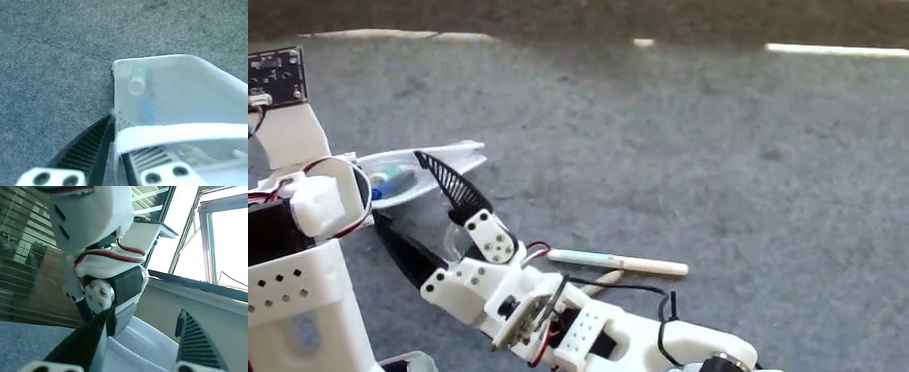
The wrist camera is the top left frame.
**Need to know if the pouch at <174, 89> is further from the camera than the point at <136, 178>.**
yes

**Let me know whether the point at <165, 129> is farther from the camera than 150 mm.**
no

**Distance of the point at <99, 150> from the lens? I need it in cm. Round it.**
9

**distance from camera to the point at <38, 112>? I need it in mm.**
273

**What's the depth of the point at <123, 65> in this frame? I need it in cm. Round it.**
27

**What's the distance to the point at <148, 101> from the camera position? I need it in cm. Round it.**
25

